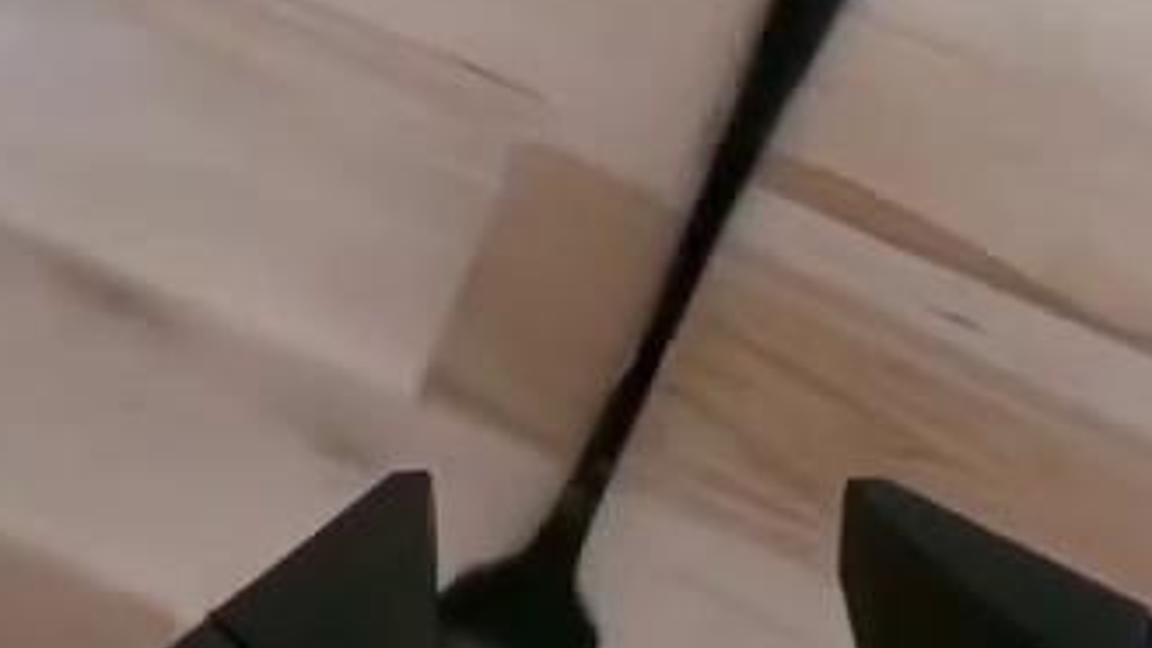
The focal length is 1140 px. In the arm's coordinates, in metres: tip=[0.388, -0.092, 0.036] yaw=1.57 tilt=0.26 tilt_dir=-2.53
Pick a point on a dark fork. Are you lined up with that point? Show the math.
Dark fork: at (716, 222)
Spot straight below the gripper: (689, 411)
Gap right in the image ≈ 0.003 m
Gap up in the image ≈ 0.026 m
Image right, in the arm's axes = (cos(yaw), sin(yaw)) = (cos(1.57), sin(1.57)) = (0.001, 1.000)
Image up, in the arm's axes = (-sin(yaw), cos(yaw)) = (-1.000, 0.001)
Move = gap right × image right + gap up × image up = 0.003 × (0.001, 1.000) + 0.026 × (-1.000, 0.001) = (-0.026, 0.003) m
Target = tip + move = (0.388, -0.092) + (-0.026, 0.003) = (0.362, -0.089) m
Distance to move = √((-0.026)² + 0.003²) = 0.026 m
Lined up (within 0.02 m)? 0.026 ≥ 0.02, so no
